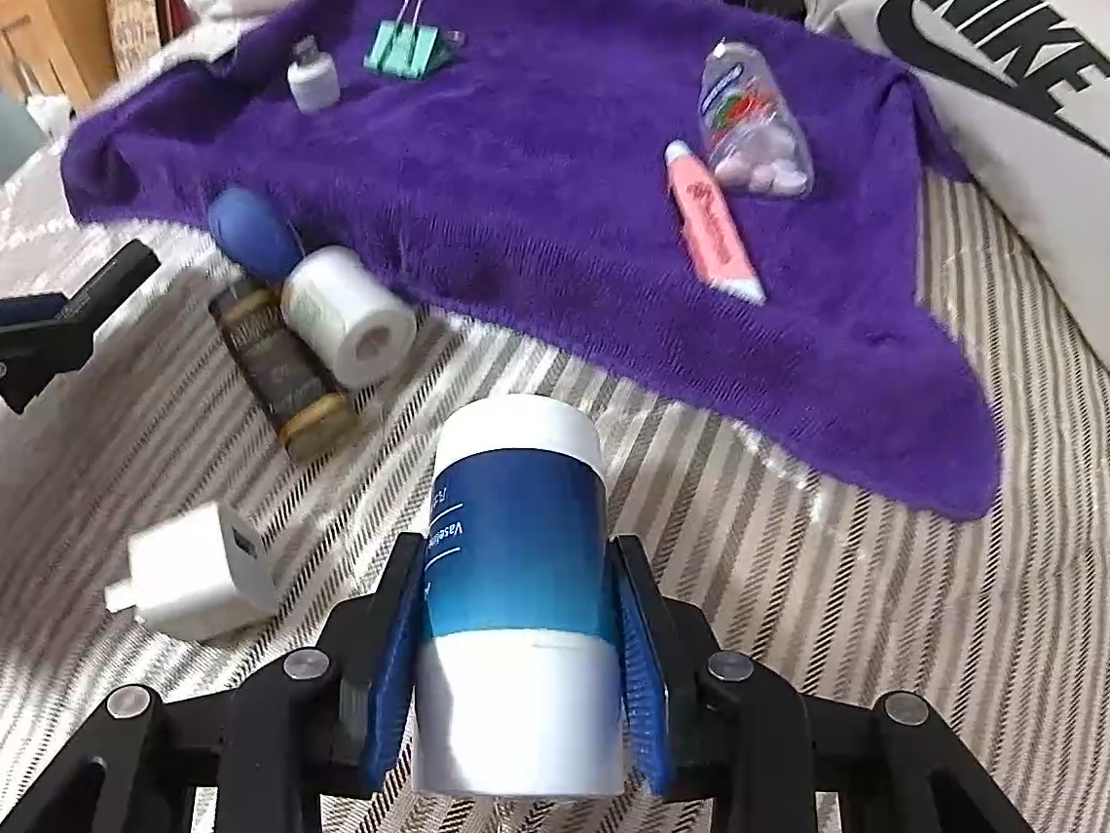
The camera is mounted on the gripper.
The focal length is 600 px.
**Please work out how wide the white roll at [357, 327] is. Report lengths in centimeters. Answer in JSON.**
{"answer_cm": 2.6}

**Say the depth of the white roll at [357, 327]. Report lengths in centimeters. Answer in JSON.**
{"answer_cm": 15.3}

